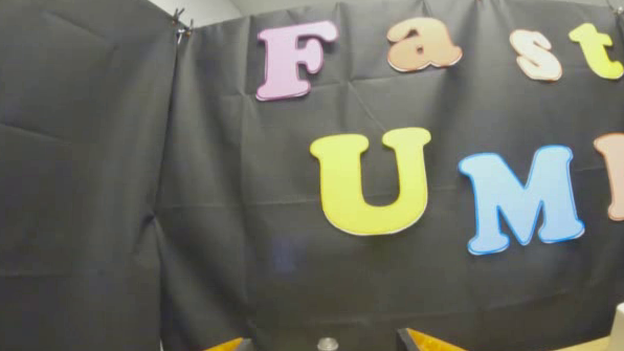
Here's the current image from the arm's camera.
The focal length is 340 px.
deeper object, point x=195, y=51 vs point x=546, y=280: point x=195, y=51
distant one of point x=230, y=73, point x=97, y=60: point x=230, y=73
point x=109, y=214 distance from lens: 86.6 cm
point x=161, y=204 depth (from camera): 105.5 cm
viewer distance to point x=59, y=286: 63.8 cm
